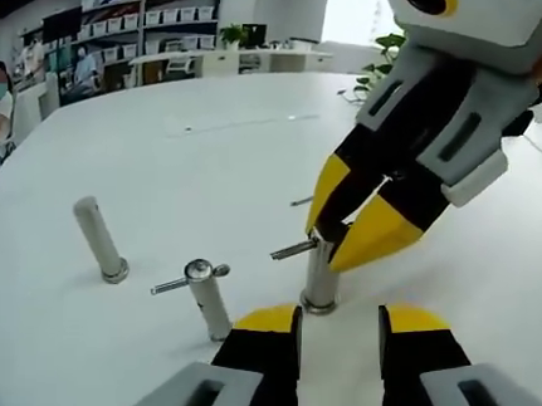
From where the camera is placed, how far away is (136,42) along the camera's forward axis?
12.615 feet

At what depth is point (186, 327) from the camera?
153mm

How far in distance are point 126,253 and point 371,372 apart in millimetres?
204

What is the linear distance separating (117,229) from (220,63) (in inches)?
114.19

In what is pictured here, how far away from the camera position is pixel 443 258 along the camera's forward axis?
19.3 cm

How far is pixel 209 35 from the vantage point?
4.353 metres

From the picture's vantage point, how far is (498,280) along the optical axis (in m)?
0.162

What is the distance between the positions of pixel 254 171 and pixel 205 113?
0.895ft

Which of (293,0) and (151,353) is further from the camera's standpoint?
(293,0)

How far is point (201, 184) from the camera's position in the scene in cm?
29.4

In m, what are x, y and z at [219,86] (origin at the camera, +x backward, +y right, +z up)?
(-0.770, -0.177, 0.358)

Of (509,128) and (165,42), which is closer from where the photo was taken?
(509,128)

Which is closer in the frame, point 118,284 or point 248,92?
point 118,284

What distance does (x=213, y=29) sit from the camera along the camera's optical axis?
4.310 meters

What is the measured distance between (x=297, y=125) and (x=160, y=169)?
0.257 meters

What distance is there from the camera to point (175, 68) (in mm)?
4034

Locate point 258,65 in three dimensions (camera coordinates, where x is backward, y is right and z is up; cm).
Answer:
(-419.5, -32.0, 234.8)
